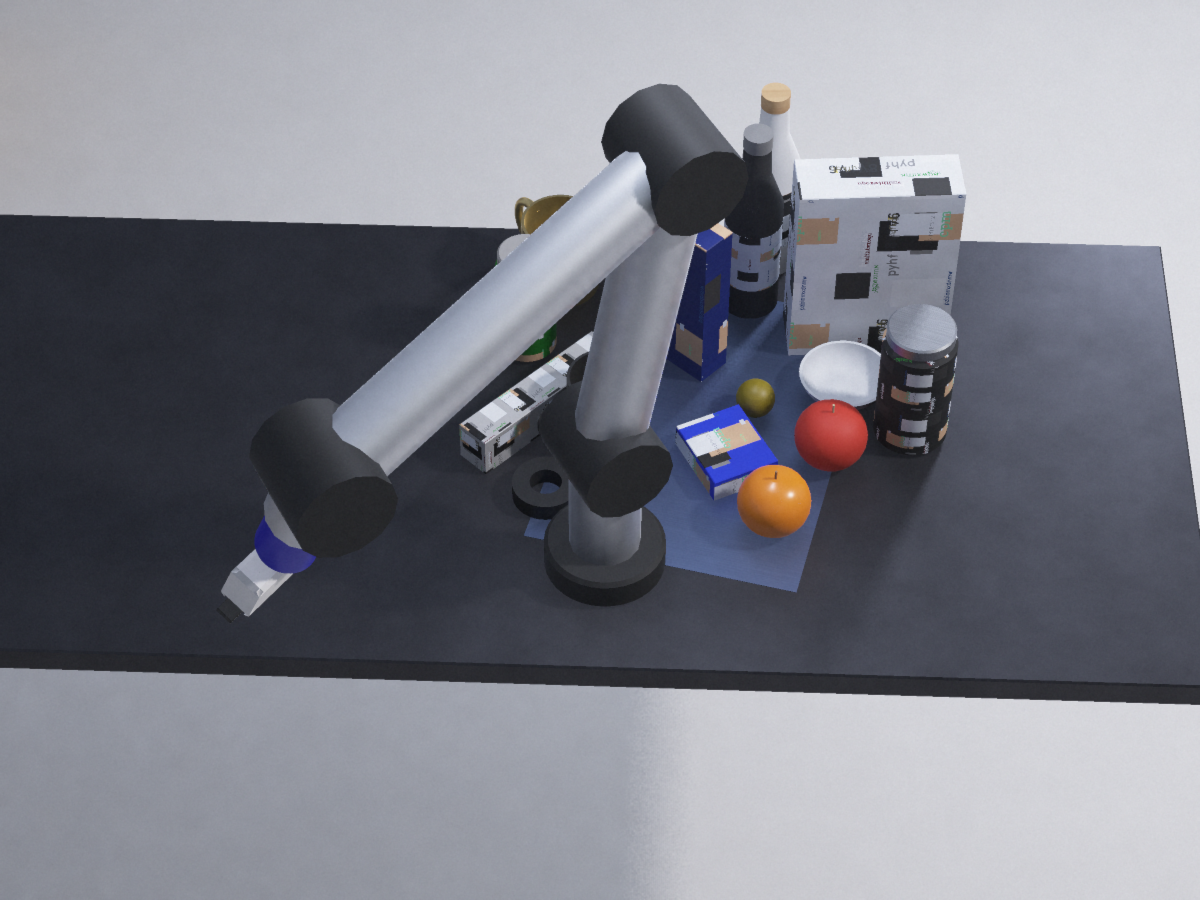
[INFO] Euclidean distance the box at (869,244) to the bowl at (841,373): 16 cm
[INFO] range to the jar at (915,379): 280 cm
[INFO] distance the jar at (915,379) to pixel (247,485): 67 cm
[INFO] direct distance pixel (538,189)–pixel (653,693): 98 cm
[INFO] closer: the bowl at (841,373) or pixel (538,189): The bowl at (841,373)
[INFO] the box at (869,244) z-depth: 287 cm
